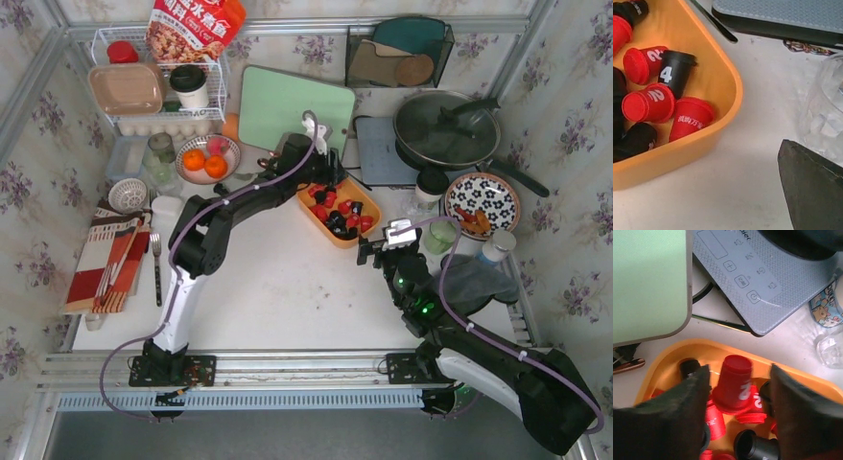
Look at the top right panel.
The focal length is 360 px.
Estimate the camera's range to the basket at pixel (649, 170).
Roughly 26.1 cm.
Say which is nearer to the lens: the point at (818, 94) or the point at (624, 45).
the point at (818, 94)
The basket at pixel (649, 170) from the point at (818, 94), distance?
That's roughly 14.1 cm.
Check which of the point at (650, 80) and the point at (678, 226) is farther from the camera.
The point at (650, 80), I'd say.
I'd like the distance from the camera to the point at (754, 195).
About 30.0 cm from the camera.
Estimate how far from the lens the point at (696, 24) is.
Somewhere near 31.3 cm.
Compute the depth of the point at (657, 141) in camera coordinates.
Depth: 30.4 cm.
